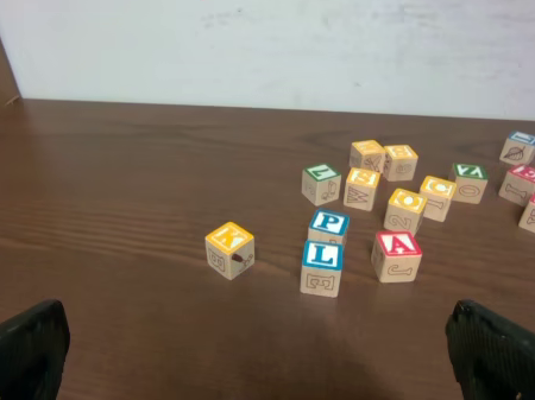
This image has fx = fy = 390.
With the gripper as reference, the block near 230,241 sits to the left.
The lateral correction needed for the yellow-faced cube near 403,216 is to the right.
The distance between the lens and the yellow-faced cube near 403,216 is 350 millimeters.
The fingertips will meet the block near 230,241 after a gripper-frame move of 20 millimeters left, 106 millimeters down and 192 millimeters forward.
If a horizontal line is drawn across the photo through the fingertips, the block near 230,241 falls above it.
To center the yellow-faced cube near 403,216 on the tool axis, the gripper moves 135 millimeters right and 106 millimeters down.
